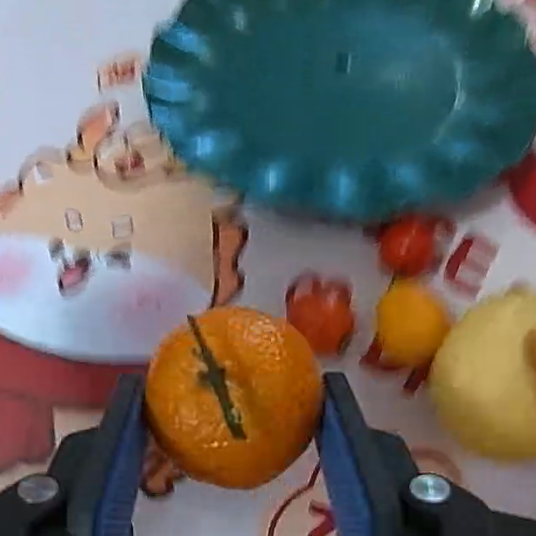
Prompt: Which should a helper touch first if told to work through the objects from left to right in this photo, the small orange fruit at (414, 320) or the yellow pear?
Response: the small orange fruit

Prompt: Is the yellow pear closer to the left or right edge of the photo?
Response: right

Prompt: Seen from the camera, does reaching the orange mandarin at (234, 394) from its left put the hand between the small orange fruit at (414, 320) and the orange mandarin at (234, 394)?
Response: no

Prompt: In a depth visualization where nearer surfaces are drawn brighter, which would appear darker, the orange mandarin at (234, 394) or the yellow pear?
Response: the yellow pear

